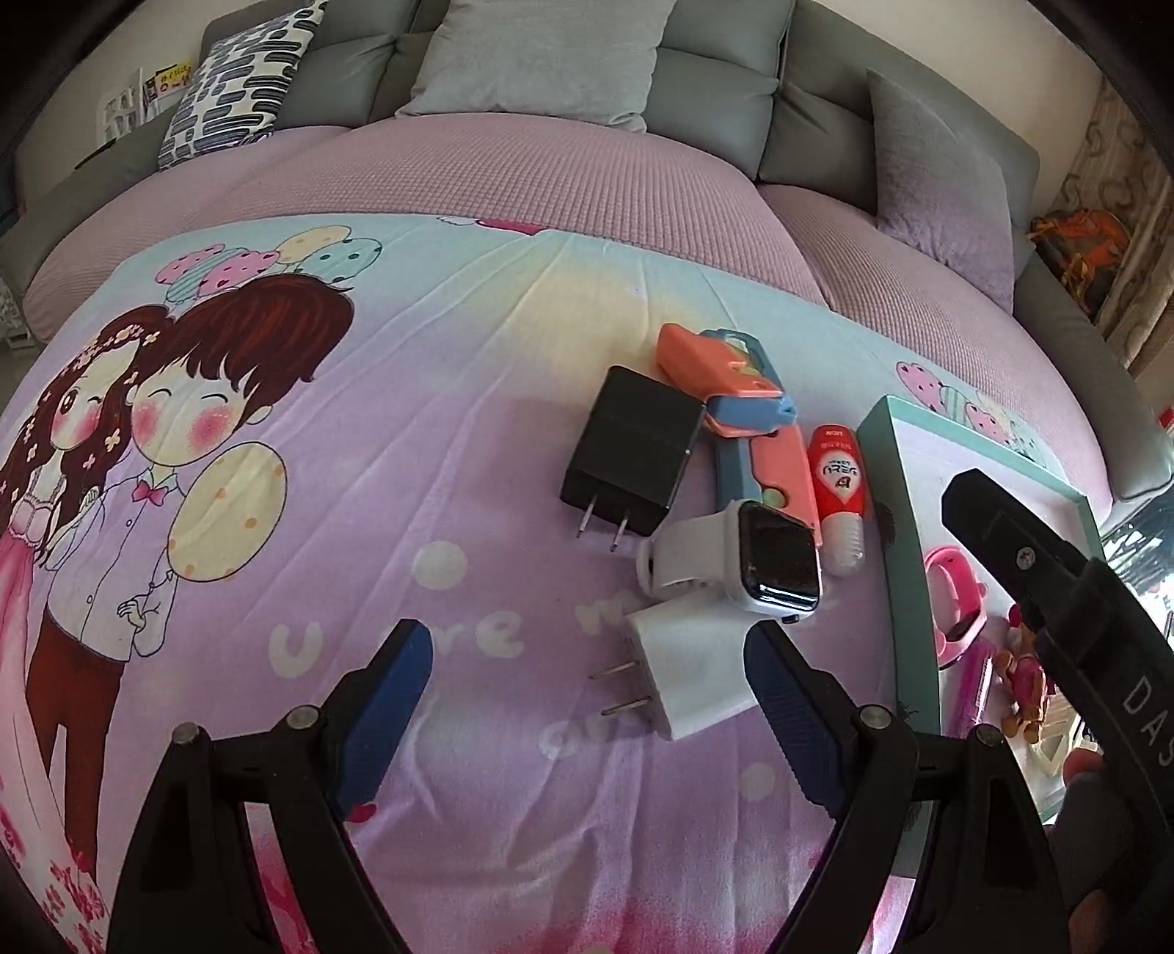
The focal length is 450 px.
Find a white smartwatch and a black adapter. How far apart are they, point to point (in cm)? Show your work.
White smartwatch: pixel (756, 551), depth ≈ 12.2 cm
Black adapter: pixel (625, 472), depth ≈ 15.1 cm
Gap across the image ≈ 4.3 cm
Depth gap = 15.1 − 12.2 = 2.9 cm
Distance = √(gap across the image² + depth gap²) = √(4.3² + 2.9²) = 5.2 cm
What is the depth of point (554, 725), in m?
0.13
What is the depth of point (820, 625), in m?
0.16
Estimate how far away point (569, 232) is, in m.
0.29
